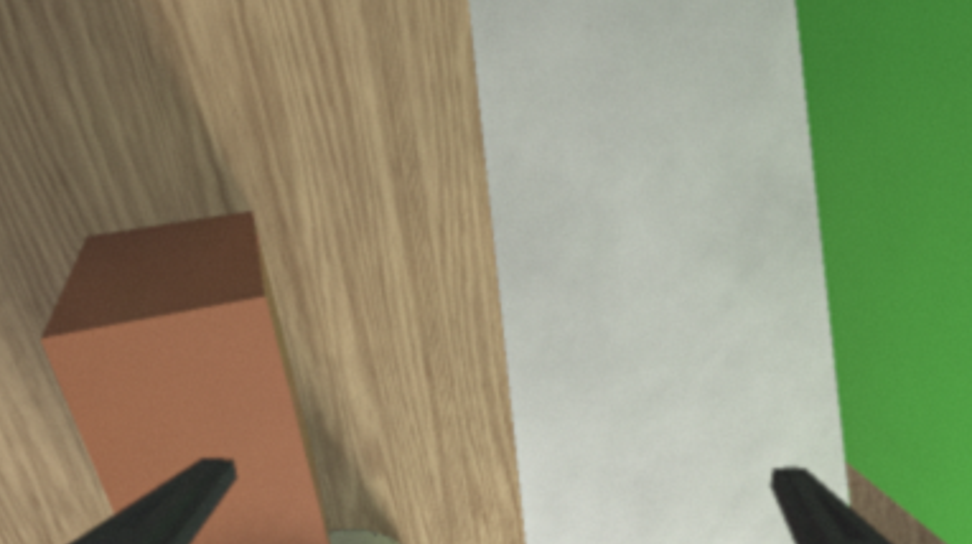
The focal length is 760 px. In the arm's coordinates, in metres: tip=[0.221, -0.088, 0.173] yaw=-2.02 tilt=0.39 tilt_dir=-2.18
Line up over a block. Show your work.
Block: pixel (187, 392)
Spot straight below the gripper: (361, 214)
Error right in the picture ≈ -0.057 m
Error up in the picture ≈ -0.018 m
Picture right, in the arm's axes = (cos(yaw), sin(yaw)) = (cos(-2.02), sin(-2.02)) = (-0.434, -0.901)
Picture up, in the arm's axes = (-sin(yaw), cos(yaw)) = (0.901, -0.434)
Move = error right × picture right + error up × picture up = -0.057 × (-0.434, -0.901) + (-0.018) × (0.901, -0.434) = (0.009, 0.059) m
Goal = tip + move = (0.221, -0.088) + (0.009, 0.059) = (0.230, -0.029) m
Distance to move = √(0.009² + 0.059²) = 0.060 m
Lined up to begin with (within 0.02 m)? 0.060 ≥ 0.02, so no
